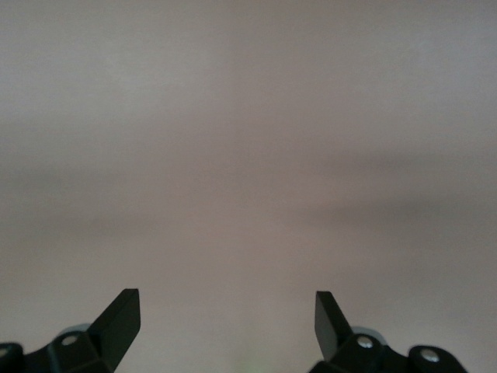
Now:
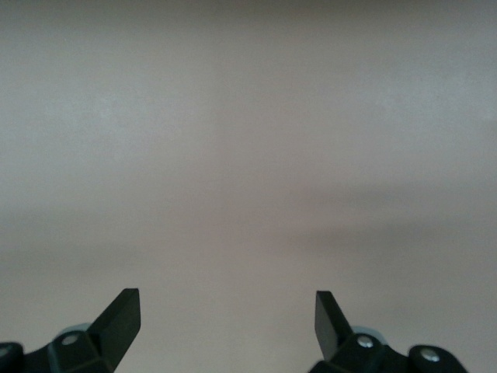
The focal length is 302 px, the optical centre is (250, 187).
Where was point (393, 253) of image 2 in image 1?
[414, 214]
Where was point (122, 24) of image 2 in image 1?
out of view
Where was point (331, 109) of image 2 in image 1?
[357, 54]
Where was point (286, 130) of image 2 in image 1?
[307, 78]
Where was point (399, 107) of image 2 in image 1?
[435, 53]
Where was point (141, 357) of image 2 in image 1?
[156, 307]
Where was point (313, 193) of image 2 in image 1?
[333, 148]
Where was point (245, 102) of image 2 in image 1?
[262, 46]
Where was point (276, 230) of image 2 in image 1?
[292, 187]
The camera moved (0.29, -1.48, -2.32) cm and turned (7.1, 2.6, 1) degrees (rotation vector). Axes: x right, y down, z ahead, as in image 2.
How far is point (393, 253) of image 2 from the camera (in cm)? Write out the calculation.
Same point in image 1: (414, 214)
Lens distortion: small
Corrected for the turn = (414, 214) rotated by (-7.1, -2.6, -1) degrees = (400, 248)
Disparity in x = 400 - 393 = 7 px, too small to triangulate
Depth ≈ 54.9 cm
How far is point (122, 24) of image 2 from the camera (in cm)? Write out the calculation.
Same point in image 1: out of view, so can't triangulate
Depth ≈ 49.4 cm
